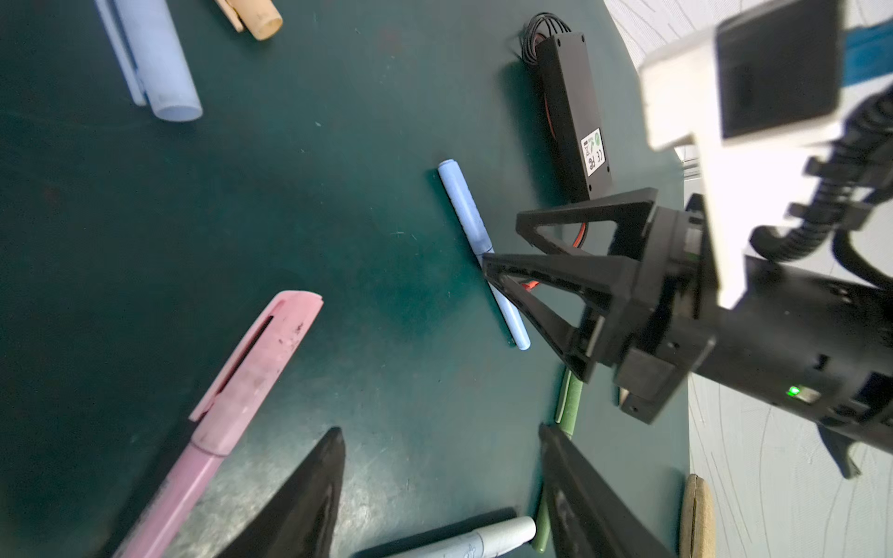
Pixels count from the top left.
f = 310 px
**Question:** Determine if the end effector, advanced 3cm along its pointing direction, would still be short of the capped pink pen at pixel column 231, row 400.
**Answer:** No

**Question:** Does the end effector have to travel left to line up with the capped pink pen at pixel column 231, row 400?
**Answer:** Yes

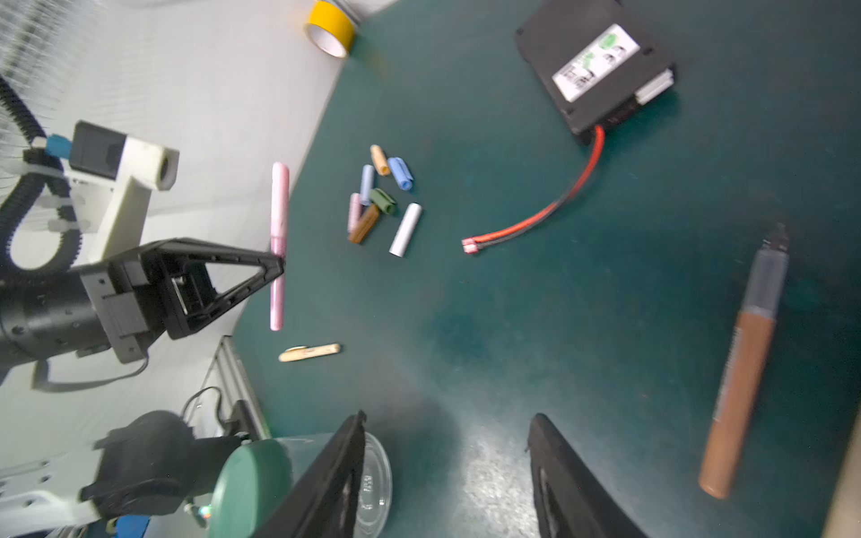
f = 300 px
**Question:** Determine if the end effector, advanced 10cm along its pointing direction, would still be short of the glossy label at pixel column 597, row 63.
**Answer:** Yes

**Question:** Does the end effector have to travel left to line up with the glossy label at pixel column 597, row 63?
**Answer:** No

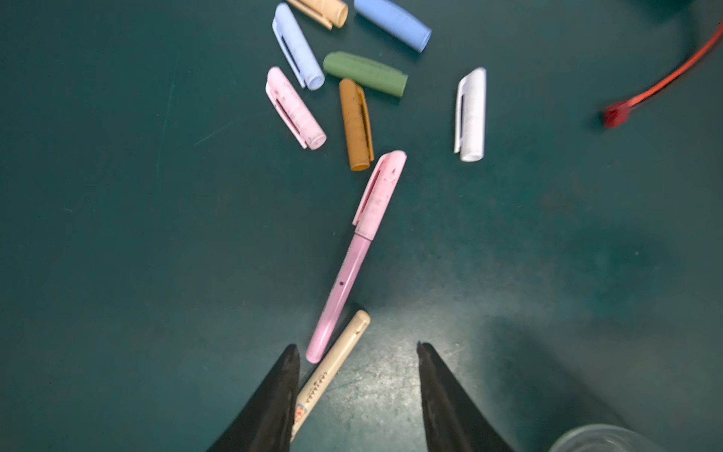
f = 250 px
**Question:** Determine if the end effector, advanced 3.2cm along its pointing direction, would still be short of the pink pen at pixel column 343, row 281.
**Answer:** Yes

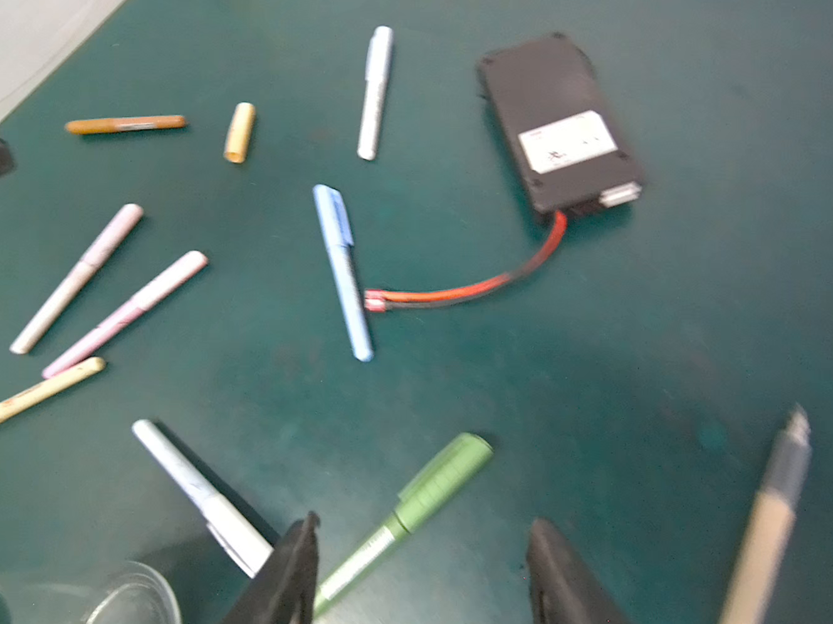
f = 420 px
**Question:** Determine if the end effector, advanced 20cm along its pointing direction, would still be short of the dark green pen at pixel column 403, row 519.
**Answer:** No

